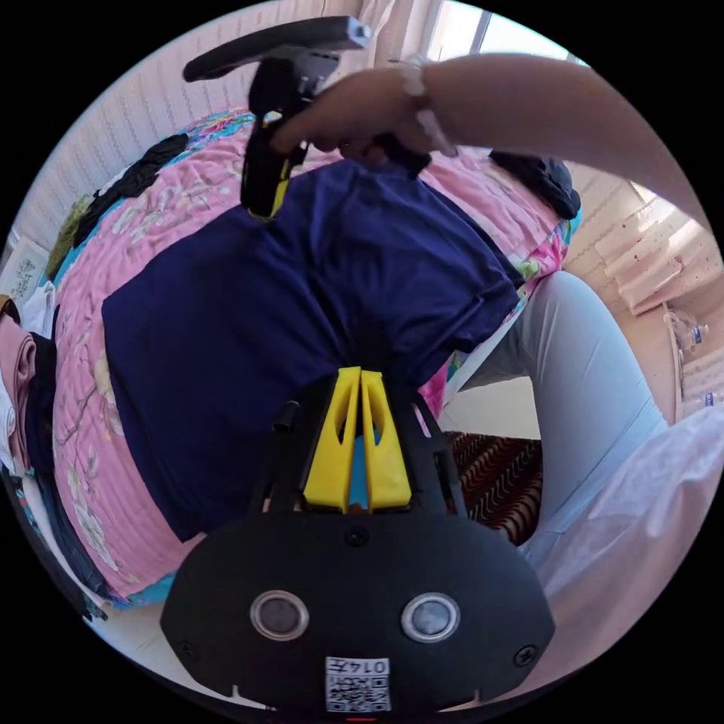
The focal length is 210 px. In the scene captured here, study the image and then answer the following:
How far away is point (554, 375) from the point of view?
0.802ft

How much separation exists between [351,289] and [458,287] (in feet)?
0.373

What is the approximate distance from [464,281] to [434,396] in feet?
0.428

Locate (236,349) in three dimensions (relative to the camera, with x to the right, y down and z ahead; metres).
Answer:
(-0.113, -0.018, 0.168)

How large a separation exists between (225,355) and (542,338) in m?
0.443

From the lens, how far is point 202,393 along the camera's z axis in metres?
0.156

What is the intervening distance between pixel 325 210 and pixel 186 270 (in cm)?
18.3

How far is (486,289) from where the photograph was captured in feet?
0.697

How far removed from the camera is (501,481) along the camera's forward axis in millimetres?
288

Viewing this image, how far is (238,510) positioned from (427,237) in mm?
339

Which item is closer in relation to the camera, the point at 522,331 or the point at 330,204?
the point at 330,204

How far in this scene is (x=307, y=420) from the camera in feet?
0.282

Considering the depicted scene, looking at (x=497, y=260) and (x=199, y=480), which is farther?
(x=497, y=260)

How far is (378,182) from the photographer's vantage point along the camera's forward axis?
0.228 metres

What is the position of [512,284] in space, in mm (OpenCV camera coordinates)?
(186, -106, 216)

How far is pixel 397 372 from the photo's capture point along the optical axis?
0.582 ft

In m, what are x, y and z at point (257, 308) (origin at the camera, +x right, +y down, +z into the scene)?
(-0.099, -0.056, 0.179)

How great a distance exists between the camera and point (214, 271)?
0.185 m

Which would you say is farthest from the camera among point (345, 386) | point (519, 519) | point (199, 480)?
point (519, 519)

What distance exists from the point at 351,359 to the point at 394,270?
0.329 ft

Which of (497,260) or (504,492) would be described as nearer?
(497,260)

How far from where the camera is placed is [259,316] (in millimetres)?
177

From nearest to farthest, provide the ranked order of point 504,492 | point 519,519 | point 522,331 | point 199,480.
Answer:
1. point 199,480
2. point 519,519
3. point 504,492
4. point 522,331
